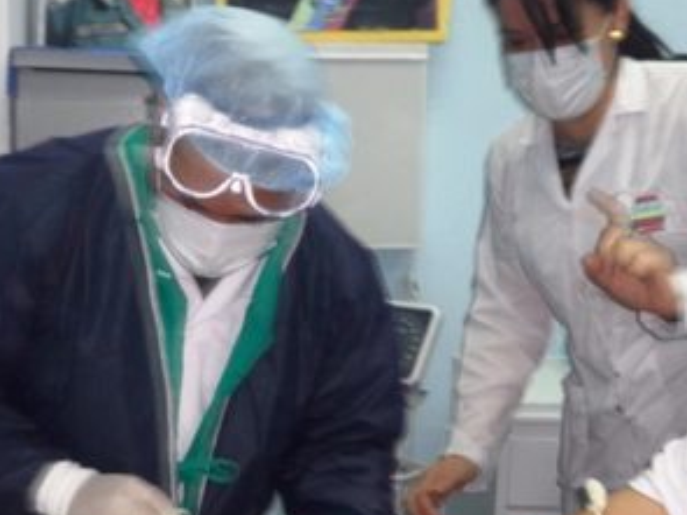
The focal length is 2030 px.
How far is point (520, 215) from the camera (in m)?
2.666
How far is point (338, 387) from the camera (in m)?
2.302
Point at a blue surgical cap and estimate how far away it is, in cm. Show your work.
Position in the image: (248, 75)
Endpoints: (157, 26), (350, 133)
Size in the image = √((350 − 157)² + (133 − 26)²) = 221 px
Actual size ≈ 23.3 cm
Depth = focal length × actual size / size in the image = 2030 × 23.3 / 221 = 214.0 cm
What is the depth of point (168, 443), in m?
2.201
